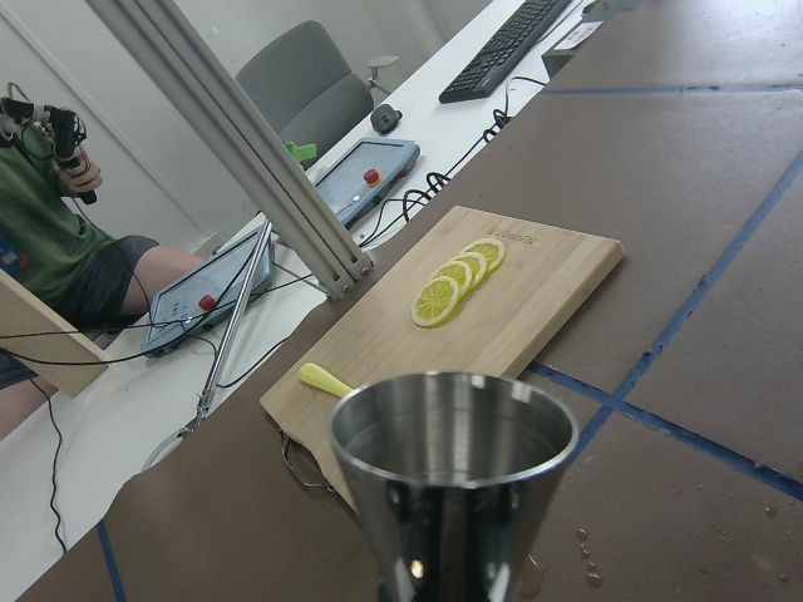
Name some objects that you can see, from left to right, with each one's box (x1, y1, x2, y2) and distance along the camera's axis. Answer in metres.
1. wooden cutting board: [0, 270, 108, 396]; 1.096 m
2. gray office chair: [236, 21, 376, 157]; 2.277 m
3. wooden cutting board: [261, 207, 624, 503]; 0.551 m
4. blue gray teach pendant: [315, 138, 420, 226]; 1.151 m
5. black computer mouse: [370, 104, 402, 135]; 1.350 m
6. lemon slice: [412, 276, 460, 327]; 0.593 m
7. lemon slice: [430, 260, 474, 298]; 0.601 m
8. black keyboard: [439, 0, 572, 104]; 1.338 m
9. lemon slice: [453, 251, 488, 291]; 0.603 m
10. lemon slice: [462, 237, 506, 273]; 0.616 m

